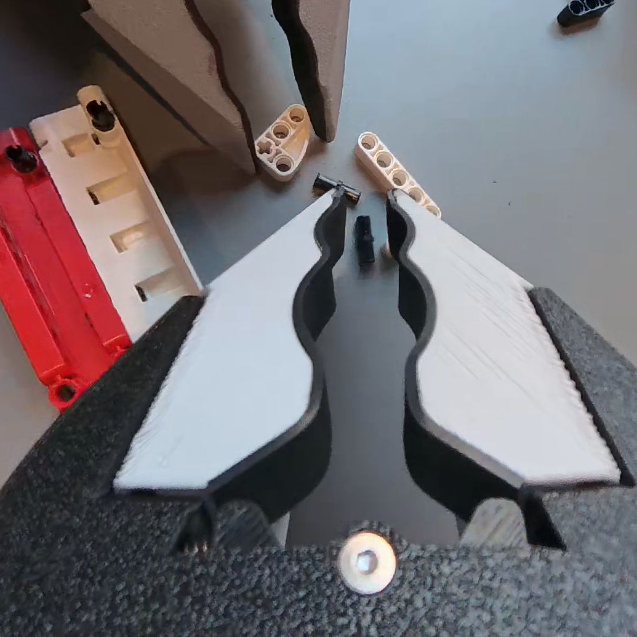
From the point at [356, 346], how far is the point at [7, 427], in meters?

Approximately 0.101 m.

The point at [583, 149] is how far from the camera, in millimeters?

Approximately 175 mm.

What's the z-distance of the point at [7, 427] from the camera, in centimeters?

Approximately 15.4 cm.

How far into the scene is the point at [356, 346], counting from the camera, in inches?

Approximately 6.5 in.

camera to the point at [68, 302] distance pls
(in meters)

Approximately 0.153 m.

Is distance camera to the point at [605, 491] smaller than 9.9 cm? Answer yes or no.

Yes.

